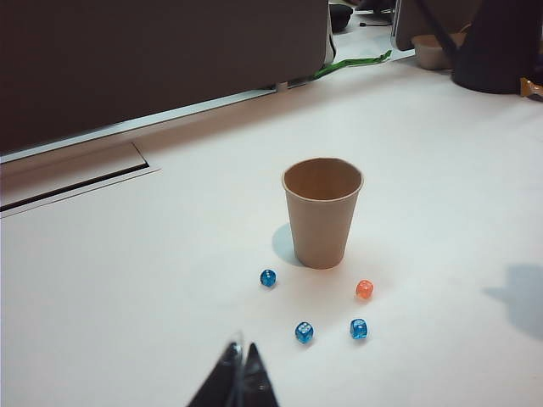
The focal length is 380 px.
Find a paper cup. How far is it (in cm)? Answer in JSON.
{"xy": [321, 186], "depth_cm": 39.4}
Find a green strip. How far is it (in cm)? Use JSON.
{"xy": [361, 61], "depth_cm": 89.1}
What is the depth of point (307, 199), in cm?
32.5
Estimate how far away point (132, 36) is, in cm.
56.7
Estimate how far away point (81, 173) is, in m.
0.55
